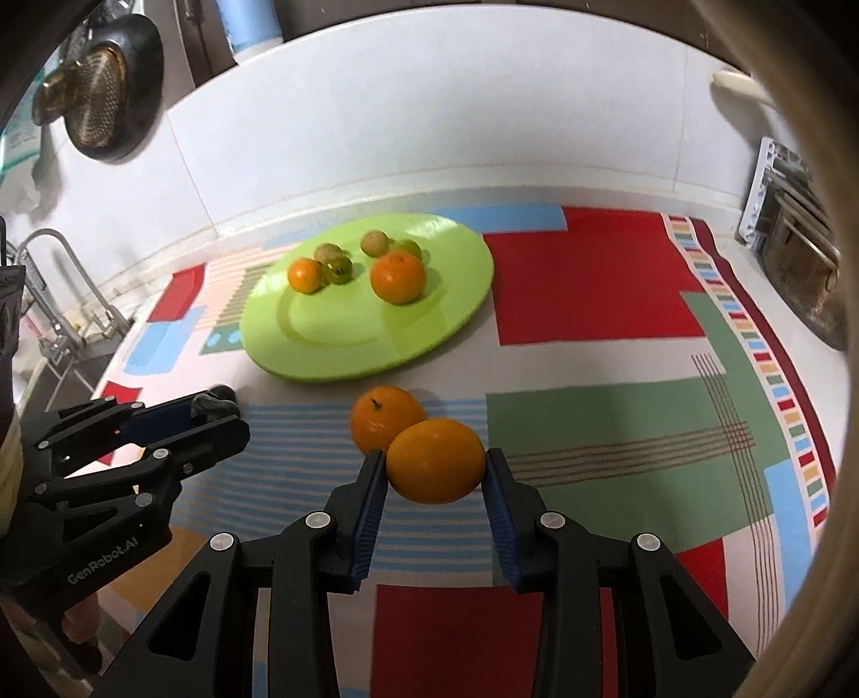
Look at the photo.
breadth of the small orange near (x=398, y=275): 4.1 cm
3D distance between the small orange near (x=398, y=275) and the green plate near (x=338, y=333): 6.2 cm
